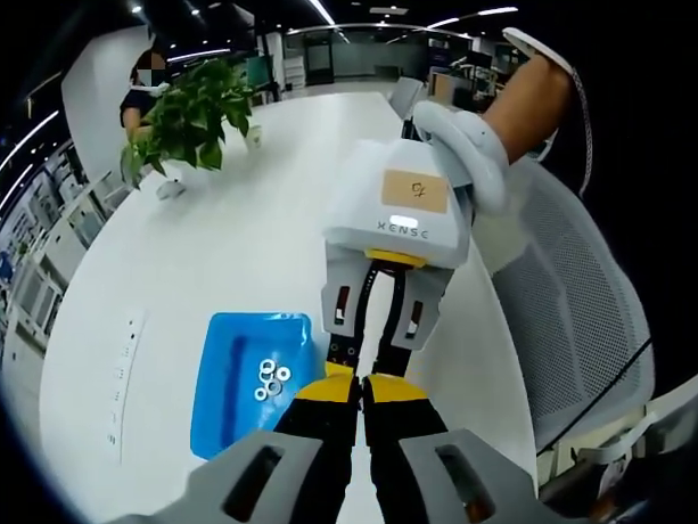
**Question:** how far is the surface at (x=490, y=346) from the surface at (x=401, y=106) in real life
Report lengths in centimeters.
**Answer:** The estimated distance from the surface at (x=490, y=346) to the surface at (x=401, y=106) is 107.6 centimeters.

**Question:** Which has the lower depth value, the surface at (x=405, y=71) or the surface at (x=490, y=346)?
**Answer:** In this photo, of the surface at (x=405, y=71) and the surface at (x=490, y=346), the one closer to the camera is the surface at (x=490, y=346).

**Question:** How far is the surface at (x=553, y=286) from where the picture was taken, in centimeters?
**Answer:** Relative to the camera, the surface at (x=553, y=286) sits at a depth of 24.0 centimeters.

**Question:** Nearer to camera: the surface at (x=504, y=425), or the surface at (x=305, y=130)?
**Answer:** For the surface at (x=504, y=425) versus the surface at (x=305, y=130), closer to the camera is the surface at (x=504, y=425).

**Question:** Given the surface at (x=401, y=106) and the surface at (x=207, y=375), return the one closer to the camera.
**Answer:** Of the two, the surface at (x=401, y=106) and the surface at (x=207, y=375), the one nearest the camera is the surface at (x=207, y=375).

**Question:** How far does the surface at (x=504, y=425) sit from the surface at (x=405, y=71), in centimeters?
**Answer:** The actual distance between the surface at (x=405, y=71) and the surface at (x=504, y=425) is close to 664.6 centimeters.

